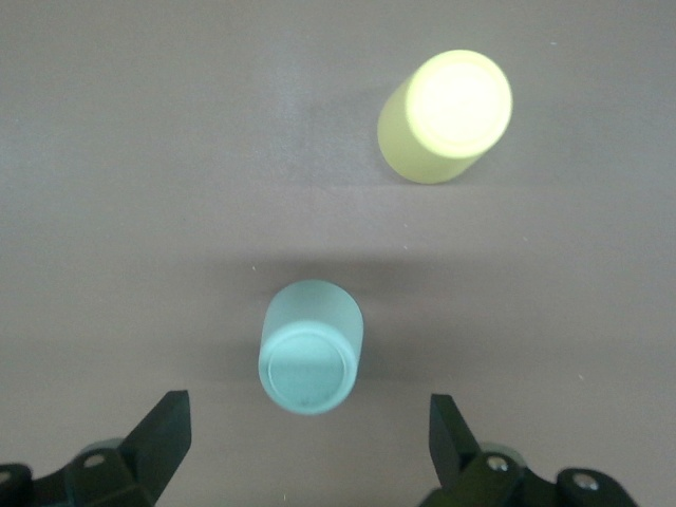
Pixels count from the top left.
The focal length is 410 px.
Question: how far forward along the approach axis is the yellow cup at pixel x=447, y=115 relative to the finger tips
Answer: about 66 mm

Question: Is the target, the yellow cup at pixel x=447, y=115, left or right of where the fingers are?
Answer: right

